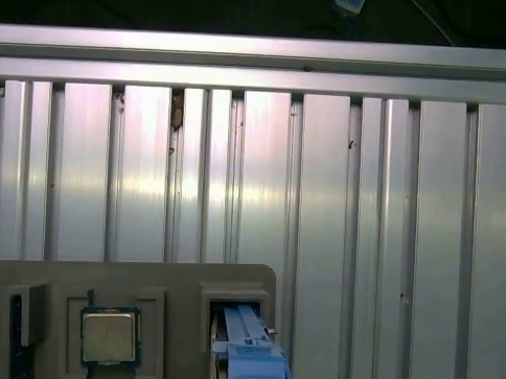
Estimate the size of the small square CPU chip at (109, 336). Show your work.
Real size ≈ 3.5 cm
Edges: (109, 308), (109, 364)
Apparent size = 364 − 308 = 56 px
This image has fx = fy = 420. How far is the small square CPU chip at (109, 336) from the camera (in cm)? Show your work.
Depth = focal length × real size ÷ apparent size = 420 × 3.5 ÷ 56 = 26.2 cm
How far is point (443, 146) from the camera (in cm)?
27.9
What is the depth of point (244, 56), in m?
0.28
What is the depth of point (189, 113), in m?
0.28
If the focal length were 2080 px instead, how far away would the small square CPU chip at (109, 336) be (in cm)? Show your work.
Depth = focal length × real size ÷ apparent size = 2080 × 3.5 ÷ 56 = 130.0 cm
